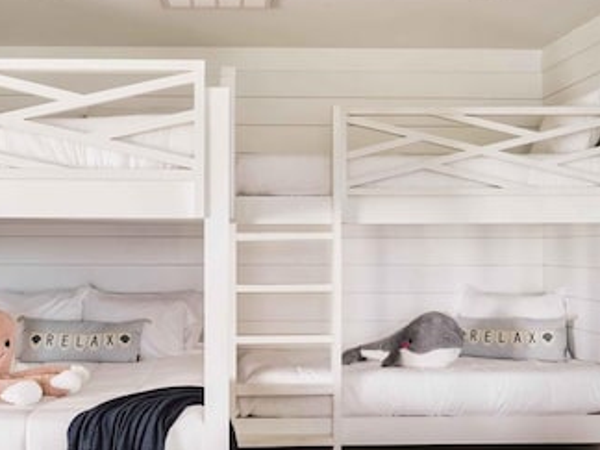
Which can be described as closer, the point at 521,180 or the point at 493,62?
the point at 521,180

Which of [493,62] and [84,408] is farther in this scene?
[493,62]

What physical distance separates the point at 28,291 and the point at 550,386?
2.92 metres

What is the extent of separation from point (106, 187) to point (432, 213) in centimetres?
169

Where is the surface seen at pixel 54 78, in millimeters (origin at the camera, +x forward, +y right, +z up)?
(5086, -1468, 874)

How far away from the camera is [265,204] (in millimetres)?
3955

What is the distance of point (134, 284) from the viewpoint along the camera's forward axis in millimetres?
5046

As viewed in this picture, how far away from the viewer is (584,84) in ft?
15.3

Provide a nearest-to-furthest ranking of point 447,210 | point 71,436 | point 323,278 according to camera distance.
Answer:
point 71,436 → point 447,210 → point 323,278

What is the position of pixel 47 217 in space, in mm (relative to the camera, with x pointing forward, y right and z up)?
(2864, -858, 25)

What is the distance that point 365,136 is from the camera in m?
5.18

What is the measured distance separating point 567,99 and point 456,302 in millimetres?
1300

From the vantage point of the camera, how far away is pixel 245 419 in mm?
3934

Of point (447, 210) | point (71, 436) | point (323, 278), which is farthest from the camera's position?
point (323, 278)

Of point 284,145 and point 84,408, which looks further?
point 284,145

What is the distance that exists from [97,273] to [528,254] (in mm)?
2572

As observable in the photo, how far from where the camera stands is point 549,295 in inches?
192

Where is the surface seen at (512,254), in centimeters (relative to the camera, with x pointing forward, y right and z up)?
(519, 126, -18)

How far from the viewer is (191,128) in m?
2.98

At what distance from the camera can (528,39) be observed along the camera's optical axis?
4978mm

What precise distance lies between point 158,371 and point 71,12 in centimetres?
181

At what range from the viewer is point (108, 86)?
16.8 feet

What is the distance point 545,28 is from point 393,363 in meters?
1.98
